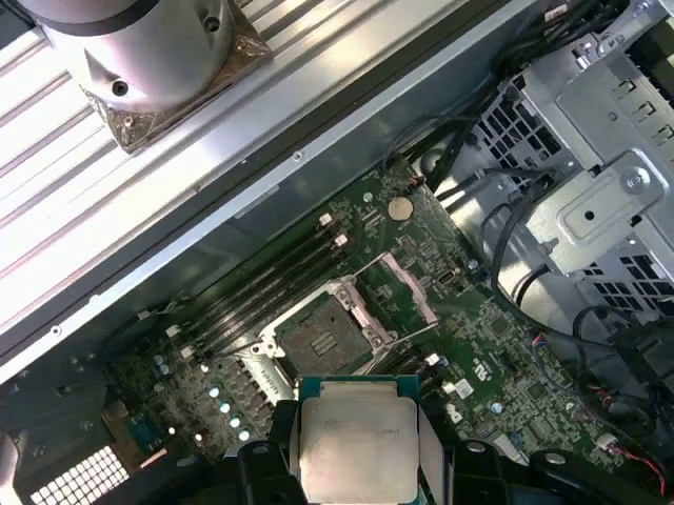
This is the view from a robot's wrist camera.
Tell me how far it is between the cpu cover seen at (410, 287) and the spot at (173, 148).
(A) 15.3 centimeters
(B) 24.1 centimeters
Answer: (B)
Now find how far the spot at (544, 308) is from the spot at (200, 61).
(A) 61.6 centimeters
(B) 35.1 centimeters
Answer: (B)
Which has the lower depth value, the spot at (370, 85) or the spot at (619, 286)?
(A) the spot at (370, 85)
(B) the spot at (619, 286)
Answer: (A)
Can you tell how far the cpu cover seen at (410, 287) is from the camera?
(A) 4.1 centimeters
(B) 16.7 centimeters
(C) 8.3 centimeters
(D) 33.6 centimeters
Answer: (D)
